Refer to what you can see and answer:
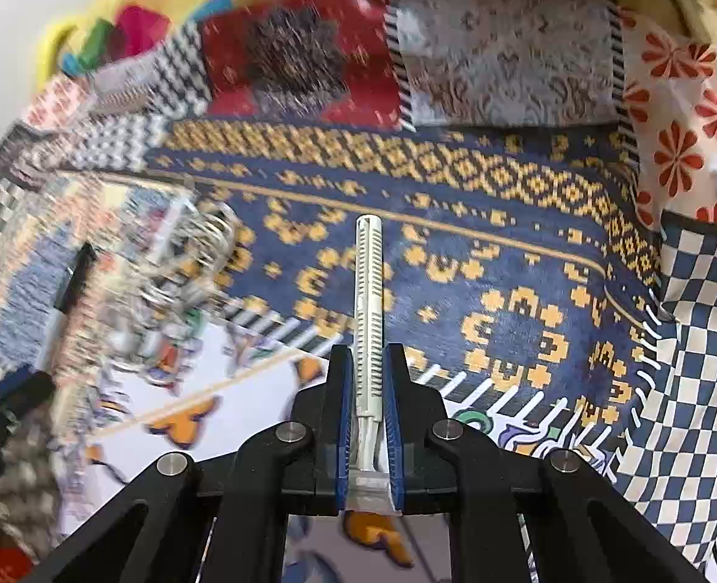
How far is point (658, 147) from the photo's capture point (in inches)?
6.04

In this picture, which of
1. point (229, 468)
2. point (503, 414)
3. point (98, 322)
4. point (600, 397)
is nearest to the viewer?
point (229, 468)

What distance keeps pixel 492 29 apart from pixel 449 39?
3.0cm

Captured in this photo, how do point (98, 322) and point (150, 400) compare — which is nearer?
point (150, 400)

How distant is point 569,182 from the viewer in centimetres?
15.7

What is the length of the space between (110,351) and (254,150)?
142 millimetres

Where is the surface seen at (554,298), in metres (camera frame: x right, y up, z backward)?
(0.078, -0.004, -0.138)

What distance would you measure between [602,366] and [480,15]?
8.75 inches

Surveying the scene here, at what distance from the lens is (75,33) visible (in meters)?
0.445

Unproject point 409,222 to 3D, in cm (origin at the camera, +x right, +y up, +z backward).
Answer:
(2.3, 3.1, -16.6)

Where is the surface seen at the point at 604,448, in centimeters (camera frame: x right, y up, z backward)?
(11.4, -7.5, -13.9)

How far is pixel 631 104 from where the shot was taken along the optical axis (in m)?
0.159

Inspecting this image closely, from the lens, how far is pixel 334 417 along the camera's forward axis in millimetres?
84

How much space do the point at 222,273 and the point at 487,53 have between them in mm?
206

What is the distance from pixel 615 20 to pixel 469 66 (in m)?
0.110

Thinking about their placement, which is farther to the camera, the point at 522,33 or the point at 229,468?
the point at 522,33

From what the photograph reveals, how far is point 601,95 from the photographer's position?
0.172m

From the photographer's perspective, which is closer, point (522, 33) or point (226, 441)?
point (226, 441)

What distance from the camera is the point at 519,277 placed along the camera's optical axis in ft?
0.475

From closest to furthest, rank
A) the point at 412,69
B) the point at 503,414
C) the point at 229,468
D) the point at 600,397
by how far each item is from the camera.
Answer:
the point at 229,468
the point at 503,414
the point at 600,397
the point at 412,69

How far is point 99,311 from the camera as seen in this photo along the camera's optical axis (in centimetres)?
18.4

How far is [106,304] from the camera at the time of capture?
0.185m

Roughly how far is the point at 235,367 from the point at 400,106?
20.8cm
